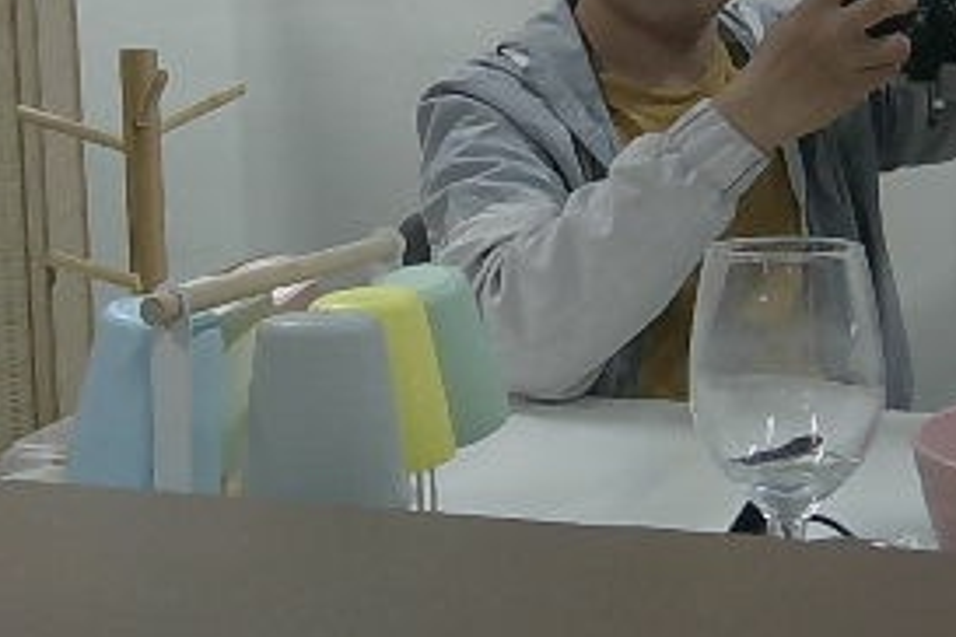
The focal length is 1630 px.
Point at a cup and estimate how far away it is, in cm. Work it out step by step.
Position in the image: (320, 383)
Opposite edges: (246, 409), (393, 409)
Size in the image = 393 − 246 = 147 px
Real size ≈ 6.4 cm
Depth = focal length × real size ÷ size in the image = 1630 × 6.4 ÷ 147 = 71.0 cm
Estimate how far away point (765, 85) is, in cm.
117.7
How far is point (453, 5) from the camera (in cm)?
261.2
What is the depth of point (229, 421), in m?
0.760
